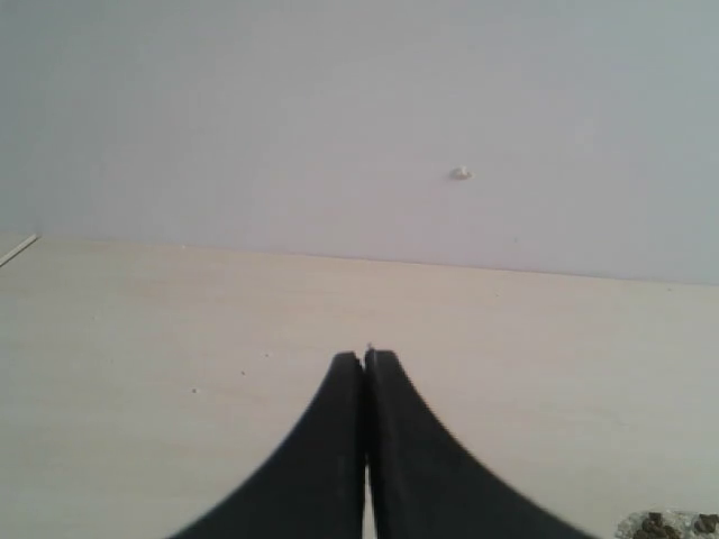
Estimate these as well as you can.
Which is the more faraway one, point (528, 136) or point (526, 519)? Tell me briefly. Probably point (528, 136).
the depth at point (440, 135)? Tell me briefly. It's about 647 millimeters away.
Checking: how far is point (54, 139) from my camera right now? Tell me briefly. 661 millimeters from the camera.
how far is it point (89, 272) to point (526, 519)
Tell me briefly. Approximately 659 millimeters.
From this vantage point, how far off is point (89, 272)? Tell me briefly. It's roughly 634 millimeters from the lens.
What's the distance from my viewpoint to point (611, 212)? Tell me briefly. About 686 millimeters from the camera.
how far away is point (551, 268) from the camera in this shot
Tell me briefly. The depth is 724 millimeters.
